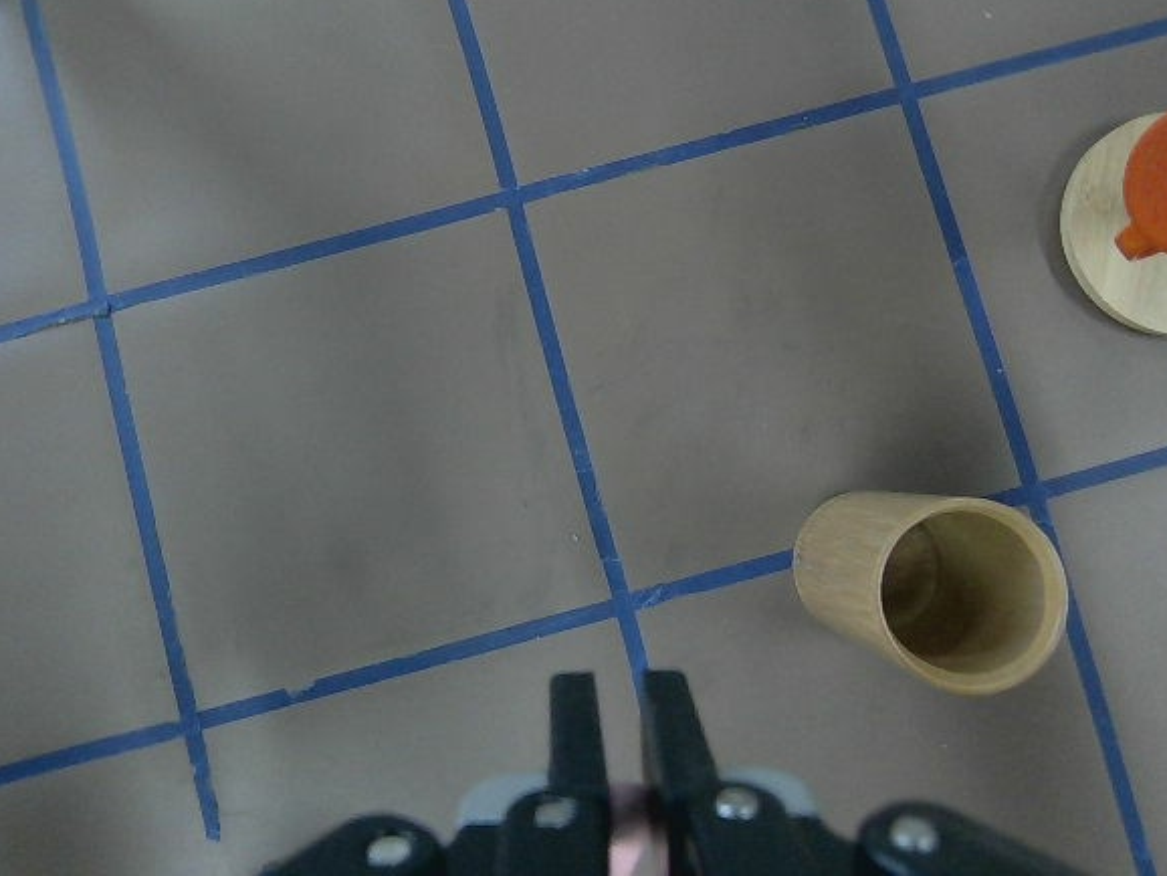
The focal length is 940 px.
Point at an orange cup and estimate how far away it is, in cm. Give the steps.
Pixel: (1155, 188)
Edges: (1151, 126), (1151, 255)
Span in pixels = 255 − 126 = 129 px
True span ≈ 5.6 cm
Distance from the camera = focal length × true span ÷ span in pixels = 940 × 5.6 ÷ 129 = 40.8 cm
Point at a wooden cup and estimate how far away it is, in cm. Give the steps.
Pixel: (949, 584)
Edges: (817, 509), (1057, 643)
Span in pixels = √((1057 − 817)² + (643 − 509)²) = 275 px
True span ≈ 13.7 cm
Distance from the camera = focal length × true span ÷ span in pixels = 940 × 13.7 ÷ 275 = 46.8 cm
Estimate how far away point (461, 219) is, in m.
0.54
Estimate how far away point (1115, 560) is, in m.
0.52
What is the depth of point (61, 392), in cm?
53.0
